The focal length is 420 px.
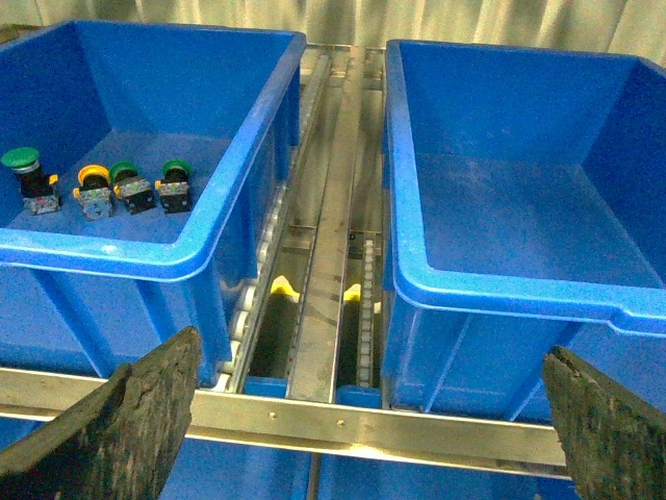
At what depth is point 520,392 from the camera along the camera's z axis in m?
0.303

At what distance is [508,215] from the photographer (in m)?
0.575

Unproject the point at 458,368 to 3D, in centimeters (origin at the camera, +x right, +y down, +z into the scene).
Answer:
(8.9, 7.9, 29.4)

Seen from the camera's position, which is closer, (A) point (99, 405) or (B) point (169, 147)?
(A) point (99, 405)

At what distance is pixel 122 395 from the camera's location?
0.074 metres

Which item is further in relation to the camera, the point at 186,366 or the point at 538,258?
the point at 538,258

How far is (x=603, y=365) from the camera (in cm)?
26.7

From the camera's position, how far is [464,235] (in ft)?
1.769

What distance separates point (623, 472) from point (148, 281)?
248 mm

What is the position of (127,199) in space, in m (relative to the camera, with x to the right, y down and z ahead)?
(-0.257, -0.071, 0.518)

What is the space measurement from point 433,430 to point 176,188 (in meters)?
0.408

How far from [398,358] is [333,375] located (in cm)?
6.3

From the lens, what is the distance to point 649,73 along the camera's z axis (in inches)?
21.55

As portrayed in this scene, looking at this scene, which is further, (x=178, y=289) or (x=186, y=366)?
(x=178, y=289)

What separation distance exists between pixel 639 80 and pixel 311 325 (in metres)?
0.560

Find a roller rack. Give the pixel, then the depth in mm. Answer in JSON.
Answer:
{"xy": [313, 271], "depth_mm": 451}

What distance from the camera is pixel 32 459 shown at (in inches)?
2.37

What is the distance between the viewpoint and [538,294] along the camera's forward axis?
0.726ft
